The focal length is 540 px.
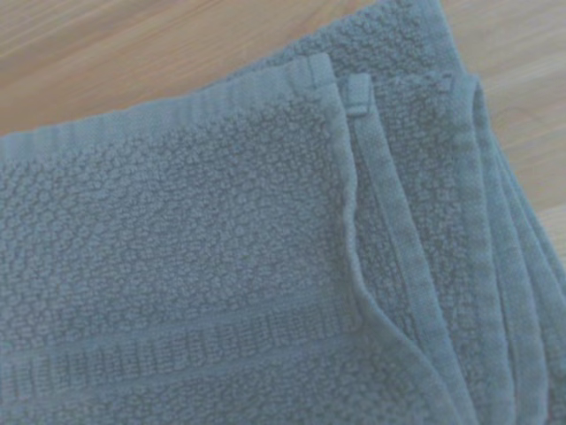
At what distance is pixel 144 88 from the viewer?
247 mm

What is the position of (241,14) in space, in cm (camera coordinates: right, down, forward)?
(-1.7, -8.8, 23.8)

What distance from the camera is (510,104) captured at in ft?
0.64

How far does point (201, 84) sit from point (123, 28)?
5.3 cm

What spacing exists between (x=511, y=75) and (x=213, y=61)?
0.396 ft

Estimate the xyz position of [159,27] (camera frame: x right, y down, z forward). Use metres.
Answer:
(-0.056, -0.086, 0.251)

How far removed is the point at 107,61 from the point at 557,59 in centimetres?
19.0

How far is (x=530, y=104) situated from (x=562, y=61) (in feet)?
0.06

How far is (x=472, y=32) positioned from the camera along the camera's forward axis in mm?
205

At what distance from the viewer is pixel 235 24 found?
0.24 m

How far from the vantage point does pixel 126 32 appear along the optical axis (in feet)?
0.84

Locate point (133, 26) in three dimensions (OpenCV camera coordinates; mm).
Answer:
(-69, -88, 255)

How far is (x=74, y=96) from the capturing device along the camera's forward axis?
25.8cm

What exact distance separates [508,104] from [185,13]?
0.473 feet

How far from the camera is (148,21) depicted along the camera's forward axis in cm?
25.3

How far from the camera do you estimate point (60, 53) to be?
265 millimetres

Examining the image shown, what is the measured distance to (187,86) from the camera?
0.24m
